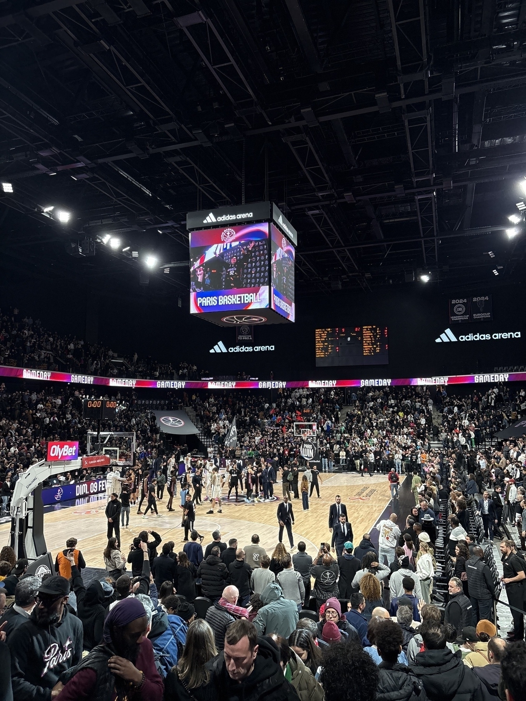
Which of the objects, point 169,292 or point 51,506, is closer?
point 51,506

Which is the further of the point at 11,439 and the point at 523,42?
the point at 11,439

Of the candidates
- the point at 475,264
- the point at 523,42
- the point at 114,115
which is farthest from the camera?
the point at 475,264

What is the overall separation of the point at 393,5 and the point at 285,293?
24.4 feet

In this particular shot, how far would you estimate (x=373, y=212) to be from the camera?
20109 mm

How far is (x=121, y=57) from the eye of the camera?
33.8 ft

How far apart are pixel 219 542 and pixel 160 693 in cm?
546

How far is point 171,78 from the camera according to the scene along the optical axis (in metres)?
12.4

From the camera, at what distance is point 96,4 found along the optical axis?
8883 millimetres

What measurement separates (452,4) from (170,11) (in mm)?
5864

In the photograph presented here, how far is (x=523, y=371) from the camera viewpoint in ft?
99.0

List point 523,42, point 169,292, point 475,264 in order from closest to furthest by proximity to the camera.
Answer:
point 523,42, point 475,264, point 169,292

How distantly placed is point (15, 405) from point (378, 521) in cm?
1868

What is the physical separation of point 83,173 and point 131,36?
19.5 feet

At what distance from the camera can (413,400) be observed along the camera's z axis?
3288 cm

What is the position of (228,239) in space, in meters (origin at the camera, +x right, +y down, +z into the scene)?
(-0.98, -3.14, 13.77)

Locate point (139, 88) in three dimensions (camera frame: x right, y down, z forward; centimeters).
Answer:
(-309, -655, 1213)

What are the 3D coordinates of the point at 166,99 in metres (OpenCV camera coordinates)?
(-2.38, -6.20, 11.98)

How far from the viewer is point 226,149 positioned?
52.7ft

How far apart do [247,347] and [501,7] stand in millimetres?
29532

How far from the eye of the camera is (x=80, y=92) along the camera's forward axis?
1231 cm

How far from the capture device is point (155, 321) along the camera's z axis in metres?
37.5

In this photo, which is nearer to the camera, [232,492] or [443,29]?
[443,29]
